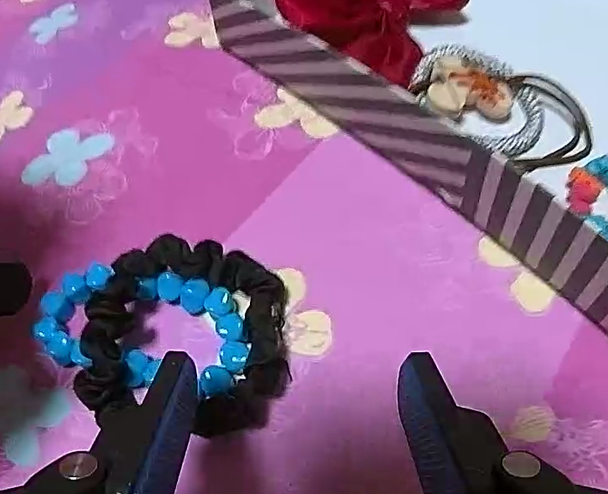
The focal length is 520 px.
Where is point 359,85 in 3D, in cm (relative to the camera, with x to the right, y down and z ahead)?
(1.9, -5.5, 17.0)

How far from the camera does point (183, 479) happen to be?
0.134 metres

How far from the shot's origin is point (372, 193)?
184 millimetres

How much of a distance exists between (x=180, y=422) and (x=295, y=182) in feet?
0.359

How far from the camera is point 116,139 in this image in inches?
8.30

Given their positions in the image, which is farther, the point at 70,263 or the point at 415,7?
the point at 415,7

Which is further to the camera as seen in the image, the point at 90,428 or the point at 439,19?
the point at 439,19

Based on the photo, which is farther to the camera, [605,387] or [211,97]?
[211,97]

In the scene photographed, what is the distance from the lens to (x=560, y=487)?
6.9cm

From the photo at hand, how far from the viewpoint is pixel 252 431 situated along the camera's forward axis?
14.1 cm

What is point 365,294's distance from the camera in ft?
0.532

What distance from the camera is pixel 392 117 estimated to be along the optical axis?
168 mm

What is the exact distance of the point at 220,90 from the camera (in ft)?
0.732

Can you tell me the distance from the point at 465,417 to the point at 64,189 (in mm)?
177

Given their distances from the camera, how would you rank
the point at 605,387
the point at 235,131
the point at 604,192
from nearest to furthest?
the point at 605,387 < the point at 604,192 < the point at 235,131

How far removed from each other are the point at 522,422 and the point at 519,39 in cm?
18.5

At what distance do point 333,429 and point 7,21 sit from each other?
33.5cm

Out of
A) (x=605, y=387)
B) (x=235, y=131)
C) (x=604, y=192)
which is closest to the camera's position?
(x=605, y=387)

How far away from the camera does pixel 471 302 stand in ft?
0.518

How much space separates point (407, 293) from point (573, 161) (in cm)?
9.0

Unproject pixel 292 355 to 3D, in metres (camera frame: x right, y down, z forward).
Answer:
(-0.003, 0.032, 0.153)

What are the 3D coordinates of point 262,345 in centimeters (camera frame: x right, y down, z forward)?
(-1.2, 2.8, 14.5)

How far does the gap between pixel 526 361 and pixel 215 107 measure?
0.523 ft
